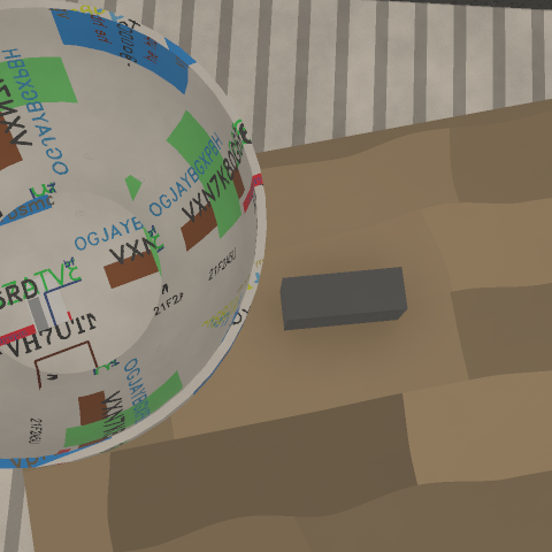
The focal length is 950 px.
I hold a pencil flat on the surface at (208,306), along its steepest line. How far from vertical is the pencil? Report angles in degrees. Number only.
30

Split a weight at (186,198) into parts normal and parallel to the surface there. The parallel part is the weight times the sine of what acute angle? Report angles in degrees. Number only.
57

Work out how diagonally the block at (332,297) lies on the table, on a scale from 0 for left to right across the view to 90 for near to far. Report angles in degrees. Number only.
6

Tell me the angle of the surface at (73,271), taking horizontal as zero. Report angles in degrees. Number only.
0

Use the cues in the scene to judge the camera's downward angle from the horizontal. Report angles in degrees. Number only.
76

